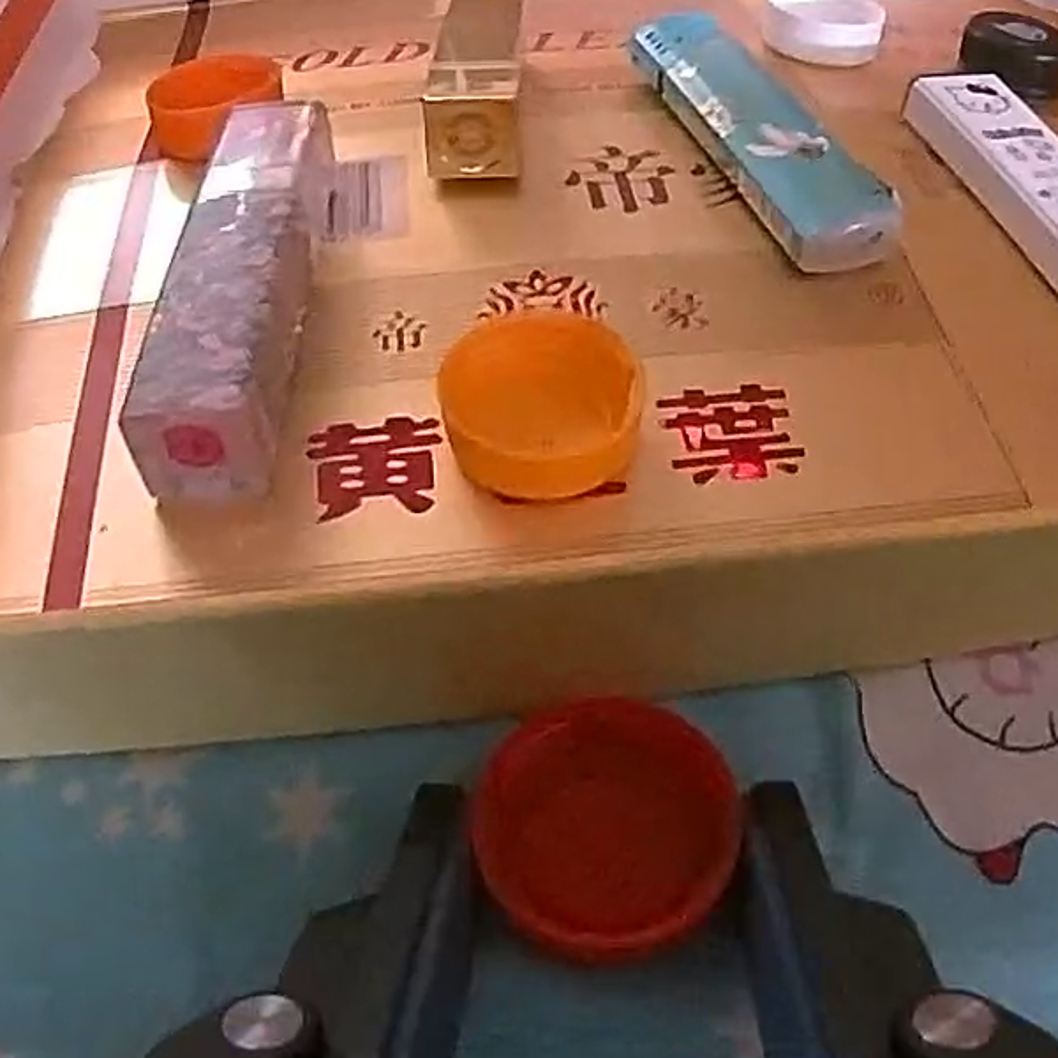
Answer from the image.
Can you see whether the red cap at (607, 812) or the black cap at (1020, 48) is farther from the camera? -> the black cap
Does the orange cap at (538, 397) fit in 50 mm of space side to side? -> yes
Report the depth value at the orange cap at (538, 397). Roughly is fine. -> 158 mm
